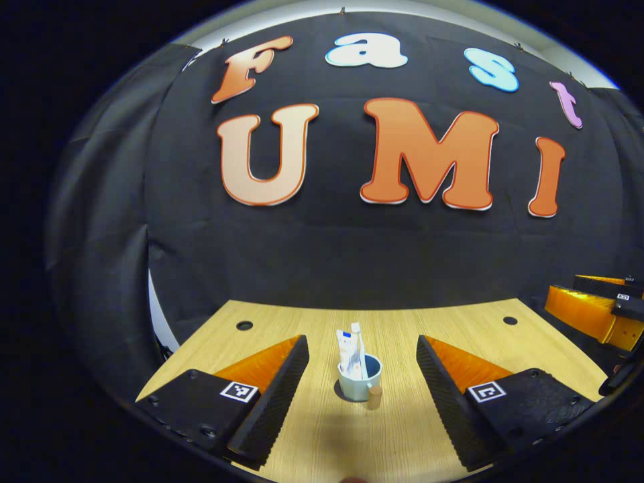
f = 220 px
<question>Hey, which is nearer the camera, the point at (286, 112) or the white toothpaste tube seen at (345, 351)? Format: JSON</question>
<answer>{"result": "white toothpaste tube seen at (345, 351)"}</answer>
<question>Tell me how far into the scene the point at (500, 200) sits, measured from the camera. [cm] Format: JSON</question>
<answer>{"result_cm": 44.1}</answer>
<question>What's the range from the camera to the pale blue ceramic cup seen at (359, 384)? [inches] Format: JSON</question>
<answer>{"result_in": 10.7}</answer>
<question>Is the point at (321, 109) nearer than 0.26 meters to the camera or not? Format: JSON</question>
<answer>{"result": false}</answer>
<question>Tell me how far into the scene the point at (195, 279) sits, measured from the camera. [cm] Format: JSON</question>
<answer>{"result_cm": 66.9}</answer>
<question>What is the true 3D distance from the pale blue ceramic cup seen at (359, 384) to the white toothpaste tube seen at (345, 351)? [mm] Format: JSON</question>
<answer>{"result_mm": 75}</answer>
